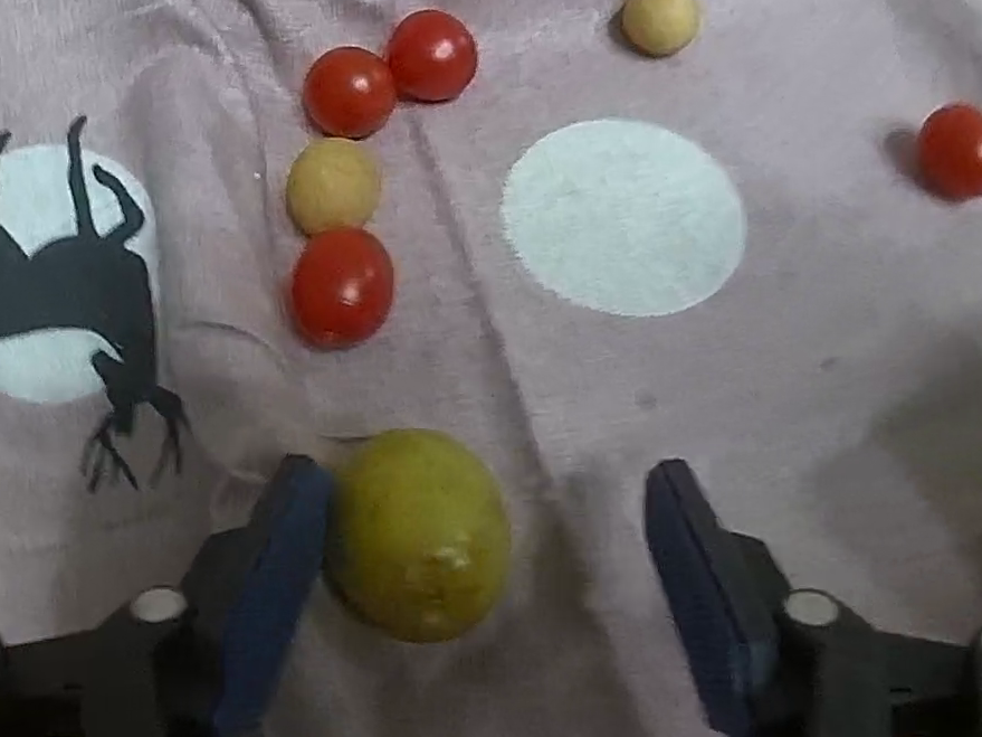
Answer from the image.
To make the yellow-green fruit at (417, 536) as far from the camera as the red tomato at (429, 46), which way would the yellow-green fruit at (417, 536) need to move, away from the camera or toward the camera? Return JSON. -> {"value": "away from the camera"}
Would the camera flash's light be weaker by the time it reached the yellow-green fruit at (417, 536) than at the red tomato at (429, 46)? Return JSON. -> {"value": "no"}
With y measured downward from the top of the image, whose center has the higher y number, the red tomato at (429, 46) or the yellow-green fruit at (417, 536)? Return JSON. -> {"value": "the yellow-green fruit"}
